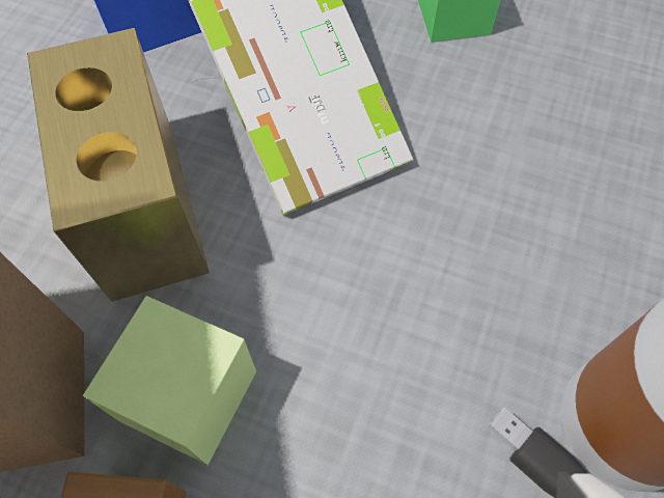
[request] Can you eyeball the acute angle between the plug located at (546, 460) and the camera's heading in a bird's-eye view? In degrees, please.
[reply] 45
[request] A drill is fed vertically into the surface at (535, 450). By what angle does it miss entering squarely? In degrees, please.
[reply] 0
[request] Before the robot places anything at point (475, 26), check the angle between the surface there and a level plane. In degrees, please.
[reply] 90
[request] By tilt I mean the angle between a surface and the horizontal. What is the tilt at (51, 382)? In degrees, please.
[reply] 90
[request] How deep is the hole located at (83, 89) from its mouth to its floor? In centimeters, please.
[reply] 2
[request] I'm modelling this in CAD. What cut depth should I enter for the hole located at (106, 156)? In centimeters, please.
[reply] 1
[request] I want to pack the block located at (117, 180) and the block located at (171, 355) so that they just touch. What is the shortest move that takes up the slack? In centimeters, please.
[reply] 2
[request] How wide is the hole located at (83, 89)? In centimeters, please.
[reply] 2
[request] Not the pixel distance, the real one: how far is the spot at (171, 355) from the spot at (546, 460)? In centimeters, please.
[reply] 13
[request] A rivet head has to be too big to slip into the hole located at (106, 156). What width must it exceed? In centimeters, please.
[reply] 2
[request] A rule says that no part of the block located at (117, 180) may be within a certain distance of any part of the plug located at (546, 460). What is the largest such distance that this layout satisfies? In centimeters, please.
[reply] 12
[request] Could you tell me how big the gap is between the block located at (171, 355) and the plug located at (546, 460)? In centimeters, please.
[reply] 8
